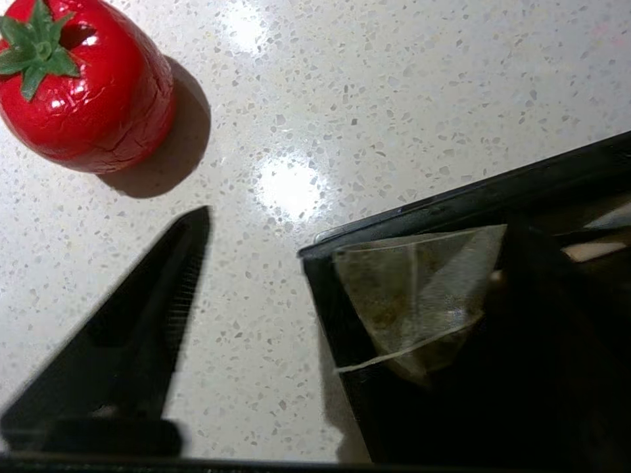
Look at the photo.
[request] Looking at this photo, what's the depth of the point at x=156, y=61?
(a) 19.2 centimetres (b) 12.1 centimetres
[reply] (a)
[request] Looking at this photo, what's the depth of the point at x=225, y=66?
(a) 10.9 centimetres (b) 22.6 centimetres (c) 5.3 centimetres
[reply] (b)
[request] Looking at this photo, what's the depth of the point at x=375, y=97?
(a) 11.9 centimetres (b) 21.0 centimetres
[reply] (b)
[request] Looking at this photo, what's the depth of the point at x=64, y=182?
(a) 47.4 centimetres (b) 94.7 centimetres (c) 23.8 centimetres
[reply] (c)
[request] Looking at this photo, what's the depth of the point at x=307, y=139?
(a) 4.6 centimetres (b) 10.0 centimetres (c) 21.5 centimetres
[reply] (c)
[request] Looking at this photo, what's the depth of the point at x=52, y=48?
(a) 2.9 centimetres (b) 17.1 centimetres (c) 9.4 centimetres (d) 5.2 centimetres
[reply] (b)
[request] Tell me how far it is between the point at x=52, y=48 and the point at x=64, y=182.
(a) 13.6 centimetres (b) 8.8 centimetres
[reply] (b)
[request] What depth would a depth sensor at the camera report for the point at x=176, y=196?
(a) 36.8 centimetres (b) 97.8 centimetres (c) 22.5 centimetres (d) 60.0 centimetres
[reply] (c)
